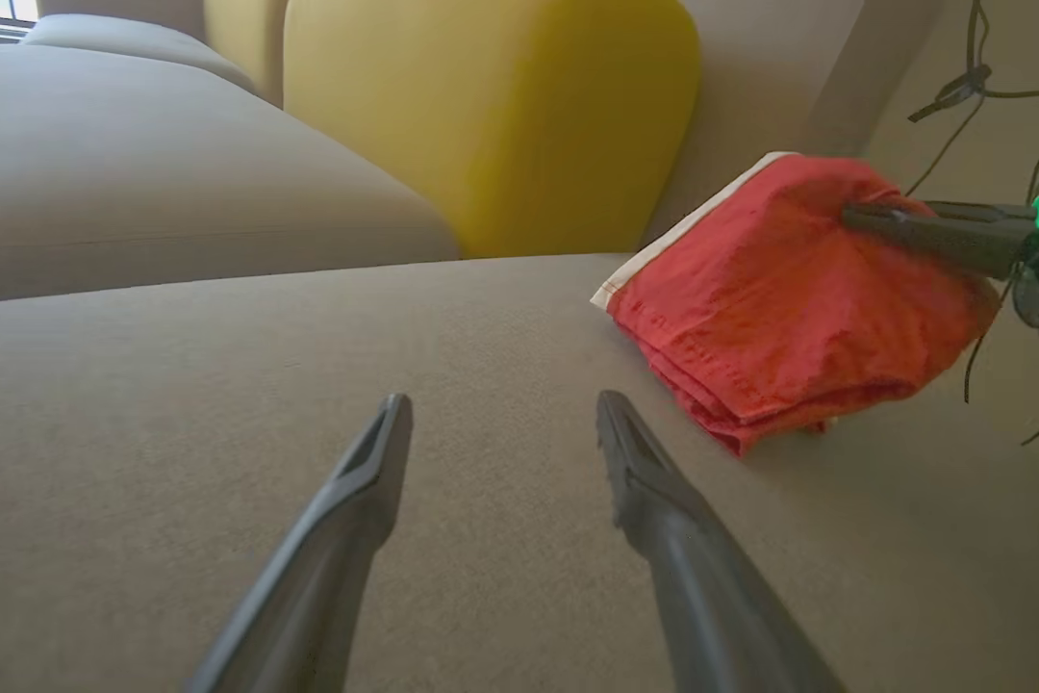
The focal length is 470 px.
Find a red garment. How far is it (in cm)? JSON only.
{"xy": [797, 320], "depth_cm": 27.2}
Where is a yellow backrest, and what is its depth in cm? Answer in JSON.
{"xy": [515, 99], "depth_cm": 59.3}
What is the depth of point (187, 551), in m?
0.145
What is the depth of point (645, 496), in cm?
7.6
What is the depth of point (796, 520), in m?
0.237
